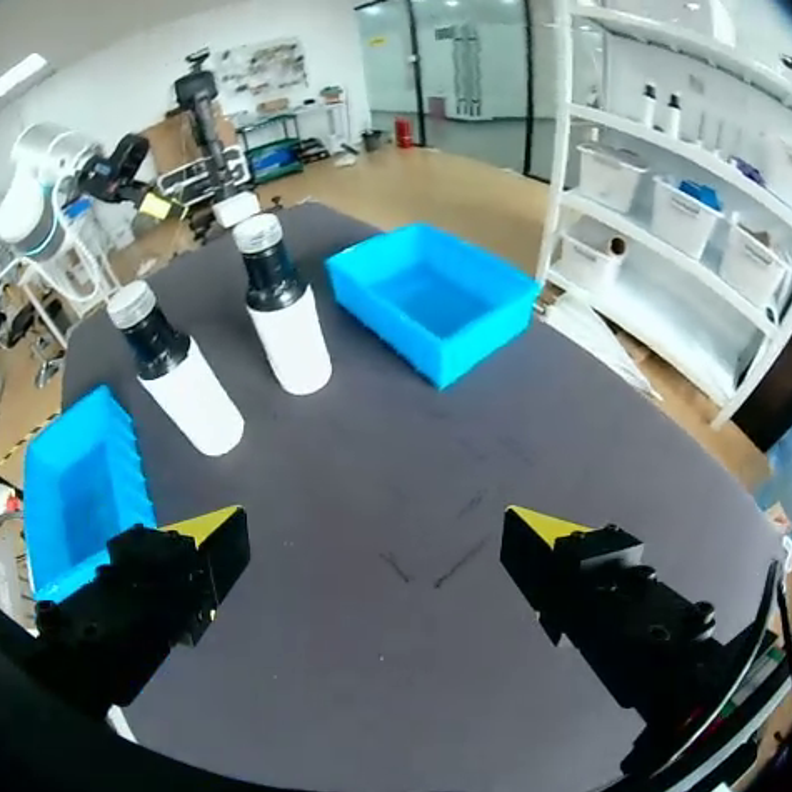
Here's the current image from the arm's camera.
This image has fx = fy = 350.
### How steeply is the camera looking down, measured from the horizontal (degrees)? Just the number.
53

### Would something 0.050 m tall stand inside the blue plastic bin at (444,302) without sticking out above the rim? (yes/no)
yes

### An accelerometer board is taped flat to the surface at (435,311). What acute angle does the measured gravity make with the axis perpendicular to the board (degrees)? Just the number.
1

